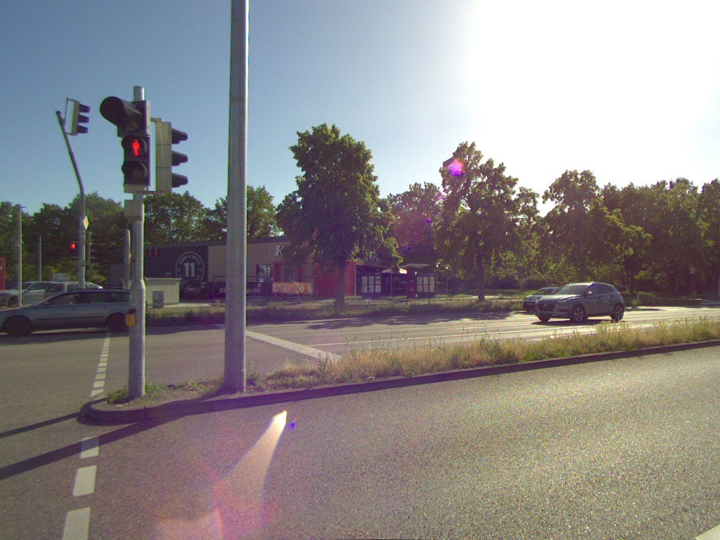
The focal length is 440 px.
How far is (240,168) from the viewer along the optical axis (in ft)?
18.1

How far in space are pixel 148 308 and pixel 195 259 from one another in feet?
102

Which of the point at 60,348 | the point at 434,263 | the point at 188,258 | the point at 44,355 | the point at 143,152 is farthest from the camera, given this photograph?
the point at 434,263

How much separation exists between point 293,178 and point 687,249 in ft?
134

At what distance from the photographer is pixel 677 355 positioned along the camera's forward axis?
827 centimetres

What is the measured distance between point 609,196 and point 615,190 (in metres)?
3.74

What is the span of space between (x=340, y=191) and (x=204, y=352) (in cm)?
1935

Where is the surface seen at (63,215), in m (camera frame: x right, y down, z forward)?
(-44.27, -7.84, 69.40)

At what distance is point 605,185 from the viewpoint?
183 feet

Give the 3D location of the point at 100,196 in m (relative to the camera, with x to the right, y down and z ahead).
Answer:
(-40.72, -11.10, 72.51)

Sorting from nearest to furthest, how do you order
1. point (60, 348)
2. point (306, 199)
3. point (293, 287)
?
point (60, 348) → point (306, 199) → point (293, 287)

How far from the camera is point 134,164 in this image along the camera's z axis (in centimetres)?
505

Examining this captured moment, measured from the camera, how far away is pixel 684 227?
45109mm

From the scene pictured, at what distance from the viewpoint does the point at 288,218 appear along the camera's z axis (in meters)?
26.4

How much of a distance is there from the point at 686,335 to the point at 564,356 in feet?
15.6

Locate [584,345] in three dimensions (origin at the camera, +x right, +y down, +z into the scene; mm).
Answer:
(4350, 1398, 8306)

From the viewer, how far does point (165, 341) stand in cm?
1156

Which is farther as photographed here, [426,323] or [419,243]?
[419,243]

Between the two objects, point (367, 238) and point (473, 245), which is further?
point (473, 245)

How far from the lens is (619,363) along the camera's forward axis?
729 cm

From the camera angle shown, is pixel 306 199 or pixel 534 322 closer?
pixel 534 322

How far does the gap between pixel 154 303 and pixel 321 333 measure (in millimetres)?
7221

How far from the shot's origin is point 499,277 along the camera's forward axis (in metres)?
66.2
